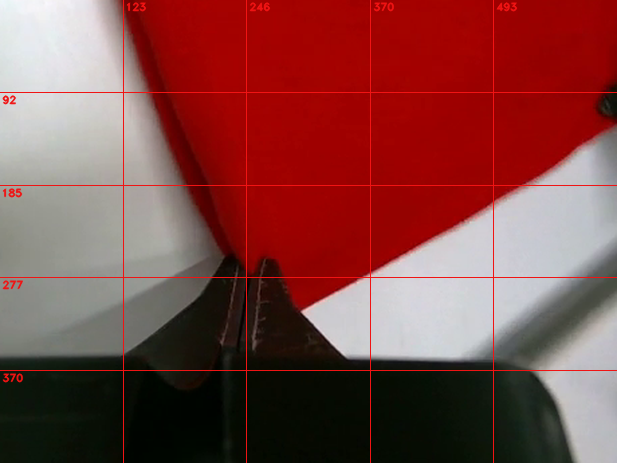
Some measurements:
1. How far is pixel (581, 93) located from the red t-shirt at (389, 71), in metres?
Somewhere around 0.117 meters.
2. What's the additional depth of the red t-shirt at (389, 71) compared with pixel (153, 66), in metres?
0.043 meters more distance.
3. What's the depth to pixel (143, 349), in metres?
Depth: 0.082 meters.
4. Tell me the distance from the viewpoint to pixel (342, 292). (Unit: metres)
0.186 meters from the camera.
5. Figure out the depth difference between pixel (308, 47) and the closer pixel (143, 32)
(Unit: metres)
Just about 0.026 meters.
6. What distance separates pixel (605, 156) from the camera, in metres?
Its depth is about 0.273 meters.
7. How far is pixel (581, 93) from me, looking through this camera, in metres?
About 0.237 meters.
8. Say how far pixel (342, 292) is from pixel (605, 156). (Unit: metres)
Estimated: 0.173 meters.
